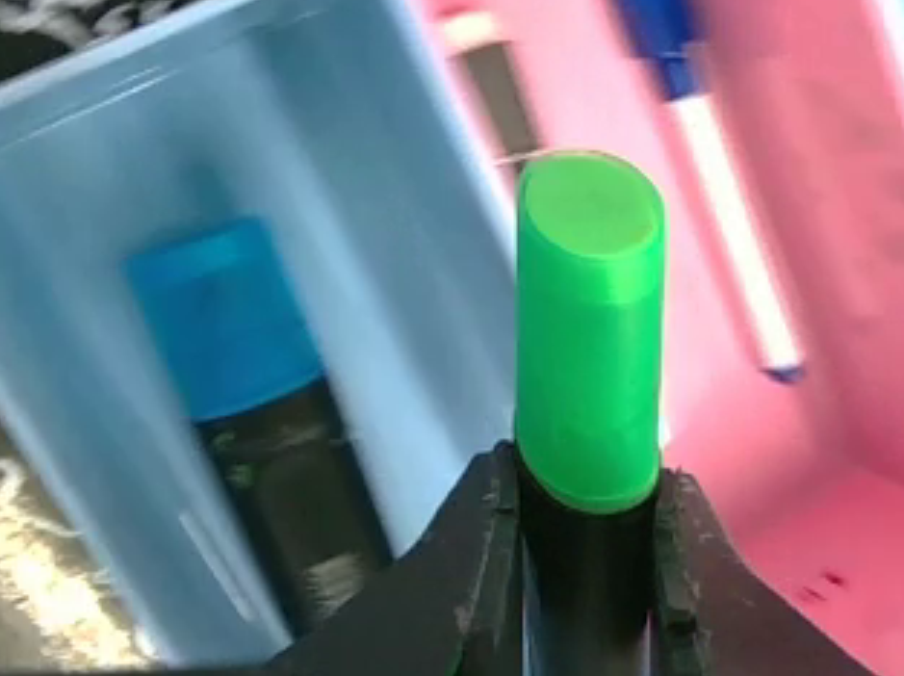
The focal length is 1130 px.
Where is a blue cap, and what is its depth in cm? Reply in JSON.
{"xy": [212, 293], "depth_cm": 20.6}
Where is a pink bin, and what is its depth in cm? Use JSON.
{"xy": [879, 483], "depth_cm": 27.3}
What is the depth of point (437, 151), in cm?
18.1
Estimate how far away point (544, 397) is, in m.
0.12
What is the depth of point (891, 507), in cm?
26.3
